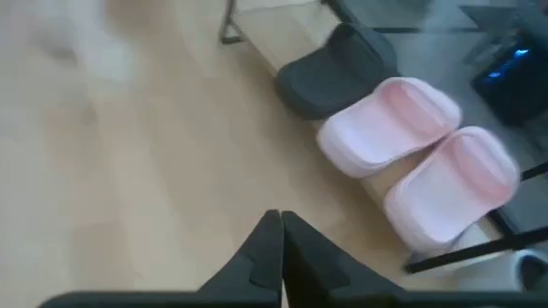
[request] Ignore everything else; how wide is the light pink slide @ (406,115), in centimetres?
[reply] 8.6 centimetres.
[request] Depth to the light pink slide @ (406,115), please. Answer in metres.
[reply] 0.392 metres.
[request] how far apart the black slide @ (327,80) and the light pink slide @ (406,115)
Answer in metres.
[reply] 0.110 metres.
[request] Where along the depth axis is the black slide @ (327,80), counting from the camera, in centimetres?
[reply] 38.2 centimetres.
